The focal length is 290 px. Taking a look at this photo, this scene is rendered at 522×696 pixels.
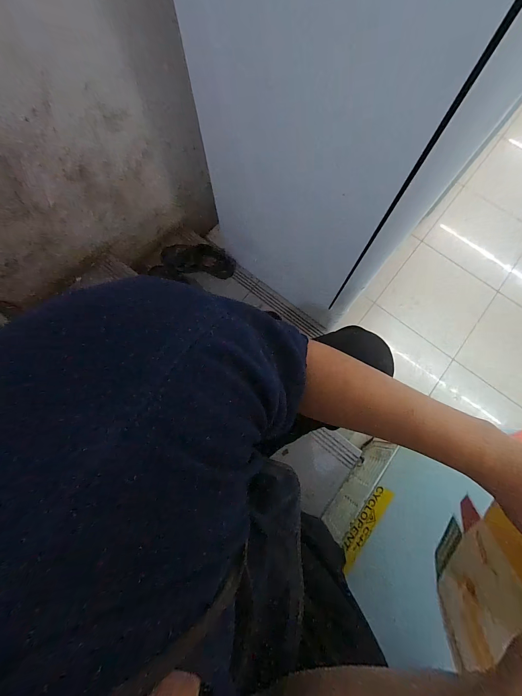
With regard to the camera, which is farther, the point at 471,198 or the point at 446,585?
the point at 471,198

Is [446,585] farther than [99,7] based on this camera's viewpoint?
No

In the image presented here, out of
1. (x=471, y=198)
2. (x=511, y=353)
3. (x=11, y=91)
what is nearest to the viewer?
(x=11, y=91)

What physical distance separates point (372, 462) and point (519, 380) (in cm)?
73.6

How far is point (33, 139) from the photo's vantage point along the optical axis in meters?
0.601

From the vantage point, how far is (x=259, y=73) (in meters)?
0.582

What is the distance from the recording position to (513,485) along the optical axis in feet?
0.708

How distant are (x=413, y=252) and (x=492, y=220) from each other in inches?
19.43

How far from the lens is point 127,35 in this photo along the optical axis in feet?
2.058

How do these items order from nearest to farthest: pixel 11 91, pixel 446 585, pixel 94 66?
pixel 446 585 < pixel 11 91 < pixel 94 66

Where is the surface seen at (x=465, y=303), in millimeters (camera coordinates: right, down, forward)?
(871, -187, 1240)

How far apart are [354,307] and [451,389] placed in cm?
49.8

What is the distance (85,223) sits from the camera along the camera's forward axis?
0.806 meters

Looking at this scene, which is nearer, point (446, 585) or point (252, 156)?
point (446, 585)

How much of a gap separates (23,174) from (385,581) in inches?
44.36

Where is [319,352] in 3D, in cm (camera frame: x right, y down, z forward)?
(6.2, 0.5, 31.0)

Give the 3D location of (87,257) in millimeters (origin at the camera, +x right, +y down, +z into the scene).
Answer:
(-519, -271, 874)

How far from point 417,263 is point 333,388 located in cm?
120.7

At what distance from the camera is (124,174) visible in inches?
32.46

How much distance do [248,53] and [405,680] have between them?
0.912 metres

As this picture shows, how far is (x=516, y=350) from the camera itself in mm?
1183

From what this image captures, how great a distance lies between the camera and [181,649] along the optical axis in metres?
0.279

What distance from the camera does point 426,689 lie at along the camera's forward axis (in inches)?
9.55
